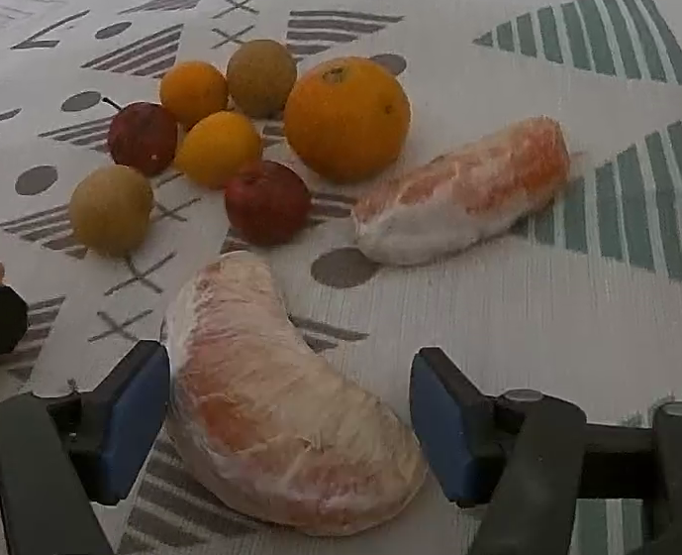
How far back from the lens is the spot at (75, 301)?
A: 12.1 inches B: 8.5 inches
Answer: B
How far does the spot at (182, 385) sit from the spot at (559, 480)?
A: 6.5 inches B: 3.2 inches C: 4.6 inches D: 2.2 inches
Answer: B
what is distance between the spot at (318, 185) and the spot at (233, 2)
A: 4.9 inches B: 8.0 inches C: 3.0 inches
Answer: A
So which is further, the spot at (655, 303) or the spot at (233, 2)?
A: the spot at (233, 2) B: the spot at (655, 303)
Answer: A
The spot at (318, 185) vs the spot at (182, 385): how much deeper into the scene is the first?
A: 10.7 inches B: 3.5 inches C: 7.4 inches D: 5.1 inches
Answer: B
